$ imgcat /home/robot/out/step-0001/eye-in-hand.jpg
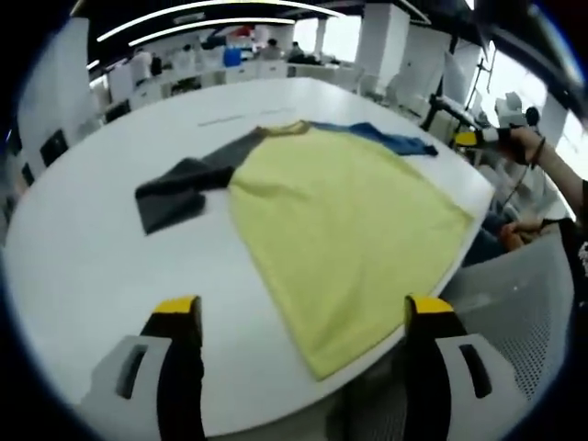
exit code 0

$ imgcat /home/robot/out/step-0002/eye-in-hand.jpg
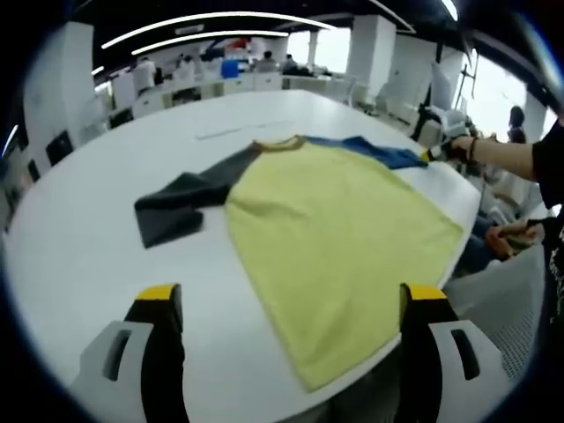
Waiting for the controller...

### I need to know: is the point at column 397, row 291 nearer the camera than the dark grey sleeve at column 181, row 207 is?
yep

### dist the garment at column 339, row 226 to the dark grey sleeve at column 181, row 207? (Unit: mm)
They're about 233 mm apart.

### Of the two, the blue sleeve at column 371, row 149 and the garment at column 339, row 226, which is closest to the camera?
Pretty sure it's the garment.

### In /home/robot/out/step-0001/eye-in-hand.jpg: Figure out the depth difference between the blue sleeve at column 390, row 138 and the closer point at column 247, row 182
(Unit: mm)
174 mm, approximately.

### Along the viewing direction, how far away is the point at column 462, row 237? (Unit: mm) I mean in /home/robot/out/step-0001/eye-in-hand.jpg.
243 mm from the camera.

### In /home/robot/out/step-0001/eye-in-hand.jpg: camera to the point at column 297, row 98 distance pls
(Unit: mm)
631 mm.

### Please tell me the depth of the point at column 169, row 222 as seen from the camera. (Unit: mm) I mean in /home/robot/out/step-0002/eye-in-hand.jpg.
The depth is 225 mm.

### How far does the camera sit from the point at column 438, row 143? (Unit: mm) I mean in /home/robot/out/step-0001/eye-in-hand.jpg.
It's about 525 mm away.

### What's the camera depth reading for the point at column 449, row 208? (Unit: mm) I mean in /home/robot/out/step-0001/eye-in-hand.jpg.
Close to 284 mm.

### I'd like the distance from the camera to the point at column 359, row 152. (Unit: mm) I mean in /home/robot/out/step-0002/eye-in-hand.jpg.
I'd say 407 mm.

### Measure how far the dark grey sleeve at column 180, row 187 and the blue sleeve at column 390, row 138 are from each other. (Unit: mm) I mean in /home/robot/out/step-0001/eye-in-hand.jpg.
It's about 474 mm.

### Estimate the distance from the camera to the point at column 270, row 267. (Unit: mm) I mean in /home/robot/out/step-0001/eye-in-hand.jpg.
It's about 193 mm away.

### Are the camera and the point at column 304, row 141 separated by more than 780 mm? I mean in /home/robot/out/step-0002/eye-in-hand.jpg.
nope

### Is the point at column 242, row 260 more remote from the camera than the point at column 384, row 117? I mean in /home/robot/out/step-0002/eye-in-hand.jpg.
nope

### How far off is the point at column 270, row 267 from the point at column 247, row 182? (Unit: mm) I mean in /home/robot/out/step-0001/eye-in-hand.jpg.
roughly 127 mm

